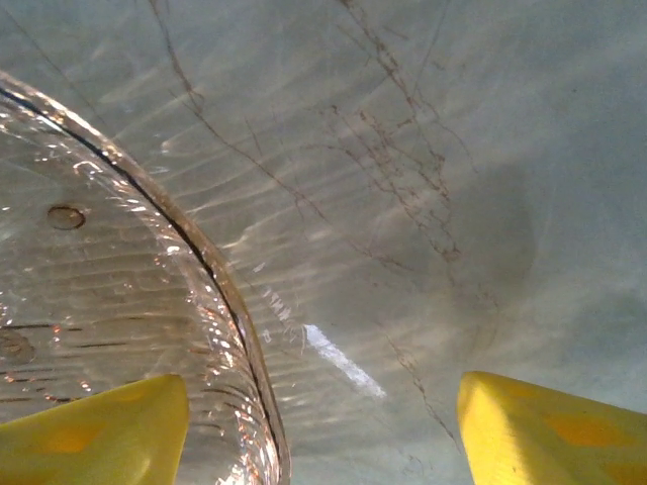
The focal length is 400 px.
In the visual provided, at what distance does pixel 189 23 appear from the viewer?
6.4cm

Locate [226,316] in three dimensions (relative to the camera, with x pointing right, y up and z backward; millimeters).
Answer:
(-21, -17, -93)

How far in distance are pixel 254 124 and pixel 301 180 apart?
0.044 feet

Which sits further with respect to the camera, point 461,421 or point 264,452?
point 264,452

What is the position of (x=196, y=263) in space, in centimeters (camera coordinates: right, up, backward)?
(-2.6, -0.4, -8.6)

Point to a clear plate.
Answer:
[91, 303]

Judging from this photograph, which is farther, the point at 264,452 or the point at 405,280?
the point at 264,452

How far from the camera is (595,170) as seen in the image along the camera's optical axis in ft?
0.234

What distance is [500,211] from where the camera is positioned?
7.6cm

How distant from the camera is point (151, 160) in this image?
7.5 cm

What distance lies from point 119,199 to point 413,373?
7.8 centimetres

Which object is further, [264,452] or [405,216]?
[264,452]

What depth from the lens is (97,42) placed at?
2.59 inches

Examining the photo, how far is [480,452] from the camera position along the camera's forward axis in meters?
0.082

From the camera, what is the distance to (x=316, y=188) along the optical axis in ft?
0.250

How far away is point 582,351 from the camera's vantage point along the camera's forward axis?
92 mm

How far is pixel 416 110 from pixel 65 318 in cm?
9.2

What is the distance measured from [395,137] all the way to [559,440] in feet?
0.183
